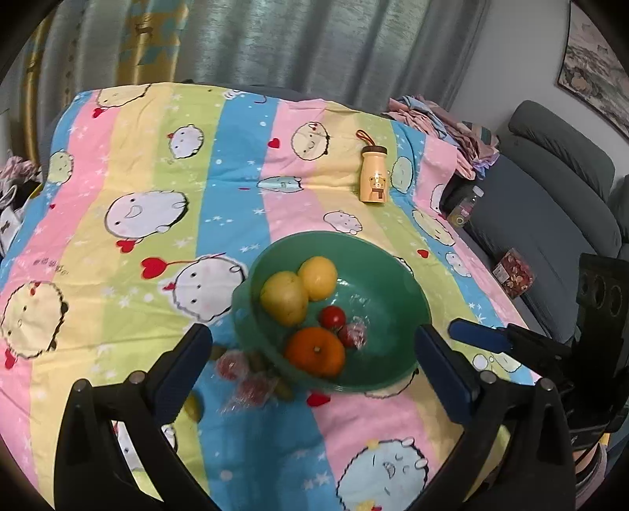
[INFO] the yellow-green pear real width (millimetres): 61
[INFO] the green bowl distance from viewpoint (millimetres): 326
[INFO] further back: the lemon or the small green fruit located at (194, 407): lemon
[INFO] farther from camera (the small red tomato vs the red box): red box
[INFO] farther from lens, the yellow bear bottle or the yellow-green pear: yellow bear bottle
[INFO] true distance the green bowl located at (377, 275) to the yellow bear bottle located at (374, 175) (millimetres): 301
